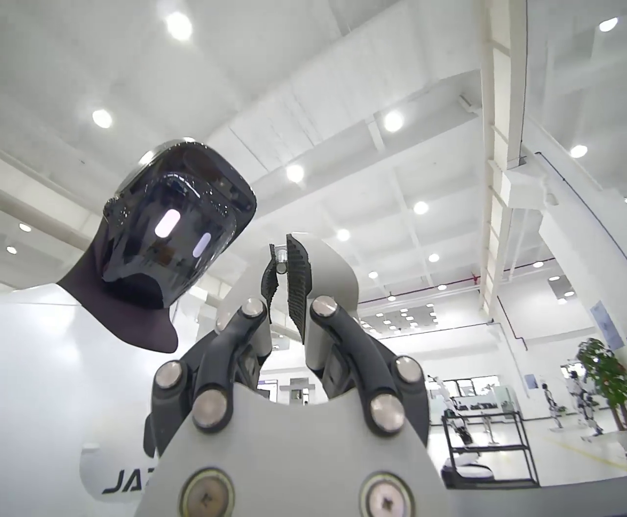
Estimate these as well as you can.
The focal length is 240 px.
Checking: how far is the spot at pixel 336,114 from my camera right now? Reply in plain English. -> The distance between the camera and the spot at pixel 336,114 comes out to 10.3 feet.
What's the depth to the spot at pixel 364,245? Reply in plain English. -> The estimated depth of the spot at pixel 364,245 from the camera is 17.0 feet.
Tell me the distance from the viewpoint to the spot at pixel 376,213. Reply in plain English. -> Relative to the camera, the spot at pixel 376,213 sits at a depth of 14.8 feet.
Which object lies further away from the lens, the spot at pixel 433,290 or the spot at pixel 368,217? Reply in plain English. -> Of the spot at pixel 433,290 and the spot at pixel 368,217, the one sitting further away is the spot at pixel 433,290.
